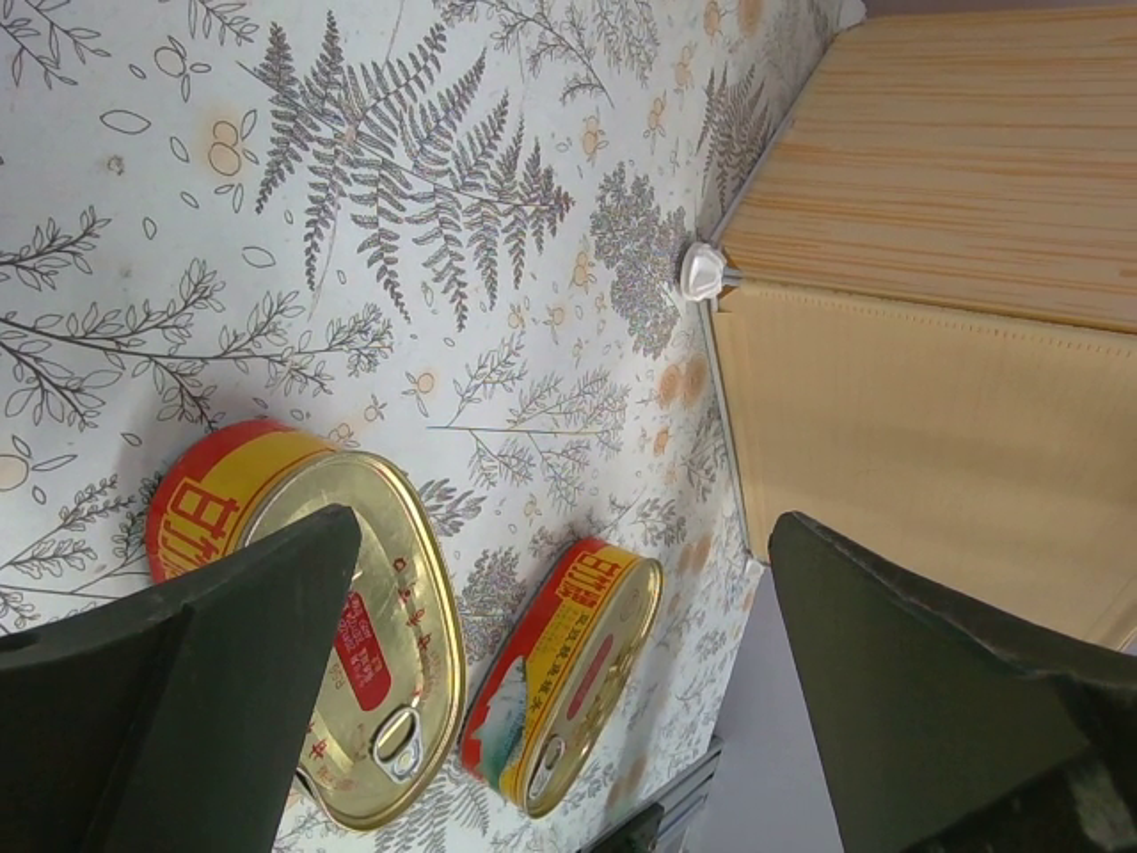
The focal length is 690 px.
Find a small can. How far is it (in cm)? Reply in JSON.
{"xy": [551, 692], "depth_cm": 33.5}
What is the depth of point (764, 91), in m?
0.464
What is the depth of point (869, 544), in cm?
58.3
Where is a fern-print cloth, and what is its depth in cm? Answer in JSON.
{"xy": [393, 226], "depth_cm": 23.3}
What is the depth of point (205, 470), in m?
0.180
